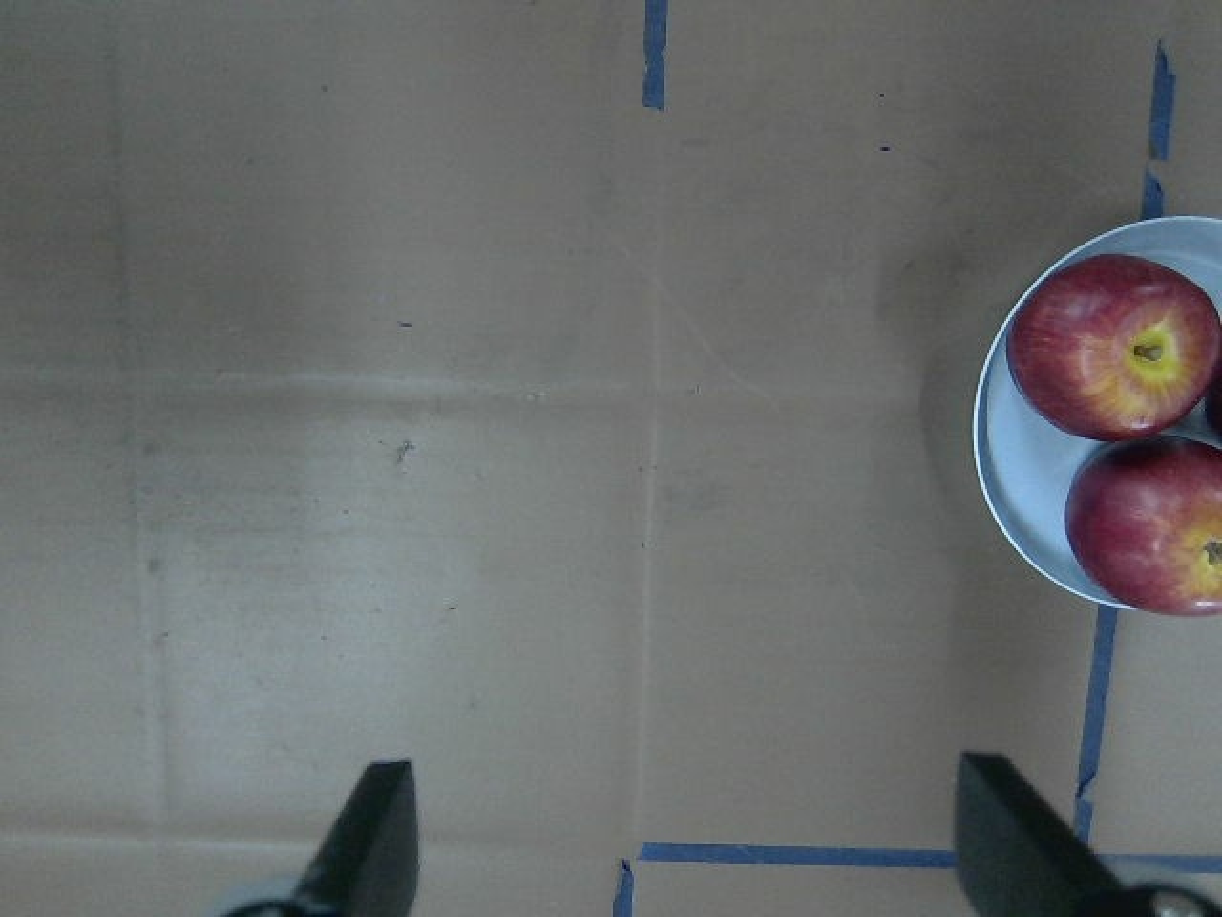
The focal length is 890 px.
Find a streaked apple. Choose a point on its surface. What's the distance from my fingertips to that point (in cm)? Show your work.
Where the fingertips would meet: pixel (680, 780), depth ≈ 16.0 cm
Streaked apple: pixel (1114, 344), depth ≈ 35.5 cm
Forward = object depth - fingertip depth = 35.5 - 16.0 = 19.5 cm
Right of the fingertips ≈ 18.9 cm
Down from the fingertips ≈ -10.5 cm
Total distance = √(forward² + right² + down²) = √(19.5² + 18.9² + (-10.5)²) = 29.1 cm
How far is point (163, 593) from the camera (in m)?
0.443
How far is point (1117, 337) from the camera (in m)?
0.355
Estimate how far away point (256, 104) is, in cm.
40.8
